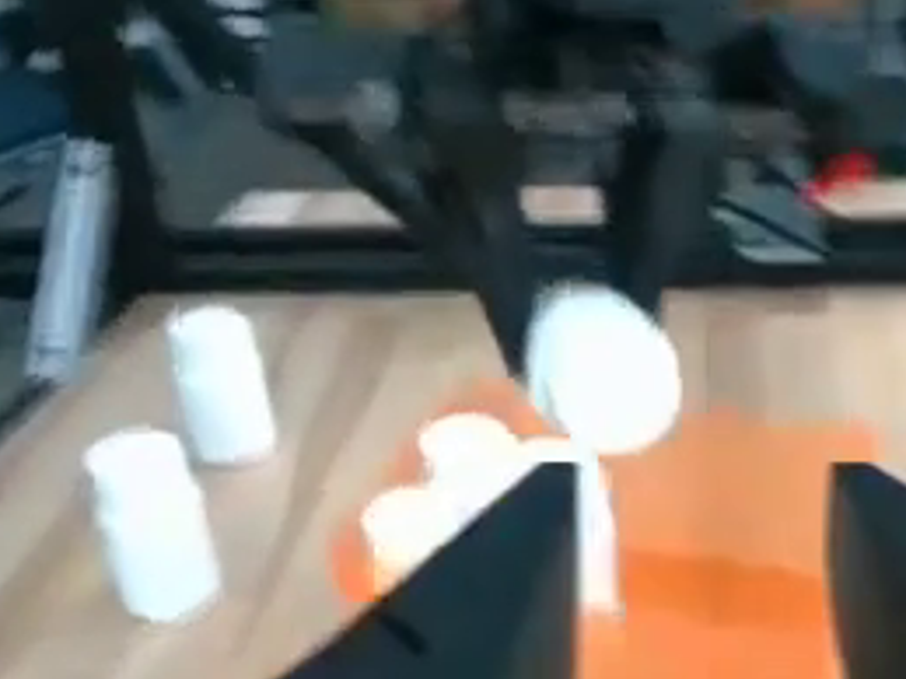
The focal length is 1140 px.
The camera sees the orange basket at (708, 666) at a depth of 36 centimetres.
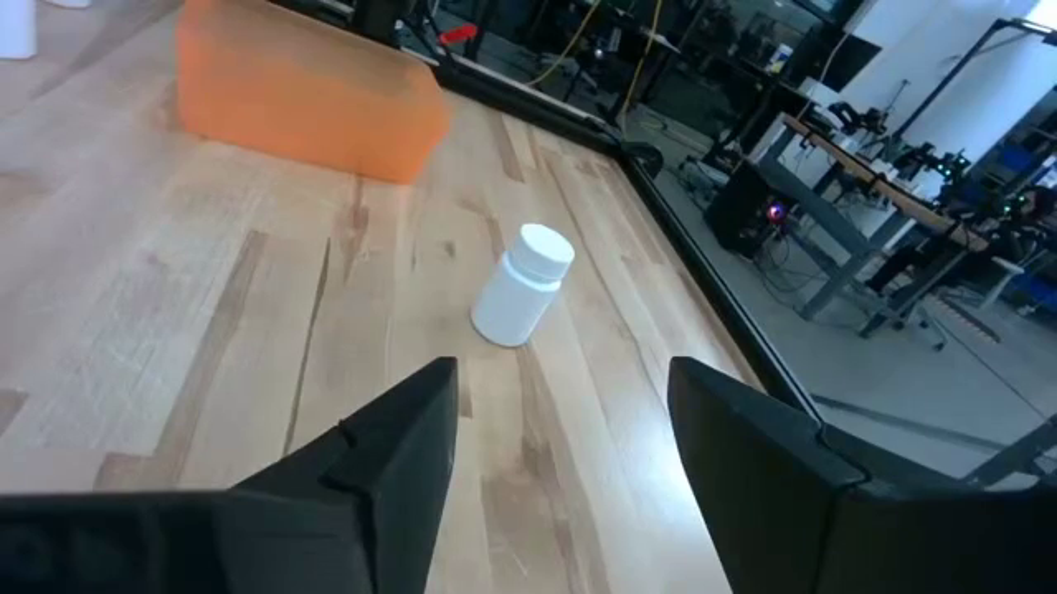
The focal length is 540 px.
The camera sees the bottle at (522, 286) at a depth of 31 centimetres.
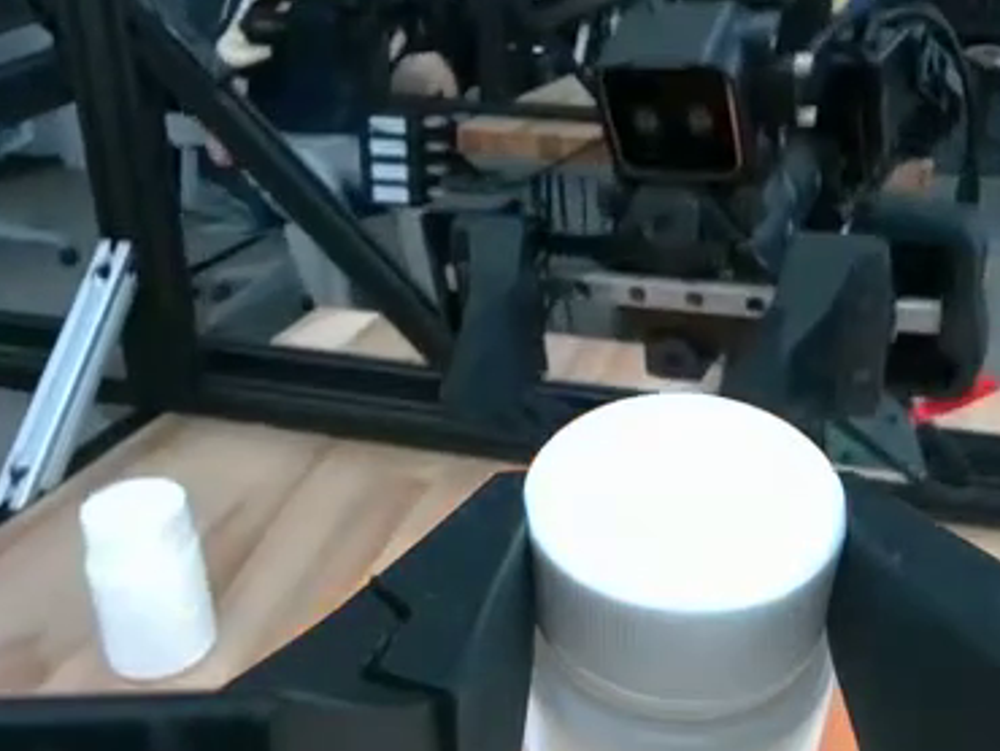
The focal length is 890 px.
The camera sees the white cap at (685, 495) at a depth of 10 centimetres.
